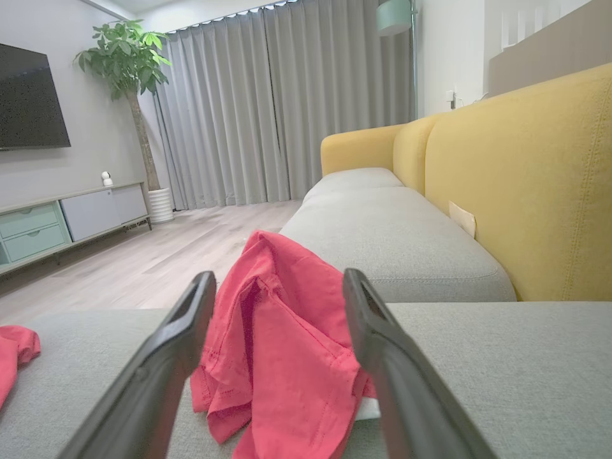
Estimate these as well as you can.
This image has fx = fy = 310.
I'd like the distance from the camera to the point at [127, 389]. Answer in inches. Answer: About 2.3 inches.
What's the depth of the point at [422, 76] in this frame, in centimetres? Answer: About 310.3 centimetres.
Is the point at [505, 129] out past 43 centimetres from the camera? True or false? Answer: True.
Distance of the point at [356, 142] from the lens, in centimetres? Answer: About 287.1 centimetres.
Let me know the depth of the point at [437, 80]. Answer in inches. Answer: About 101.8 inches.
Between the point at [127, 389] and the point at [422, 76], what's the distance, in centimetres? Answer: About 354.3 centimetres.
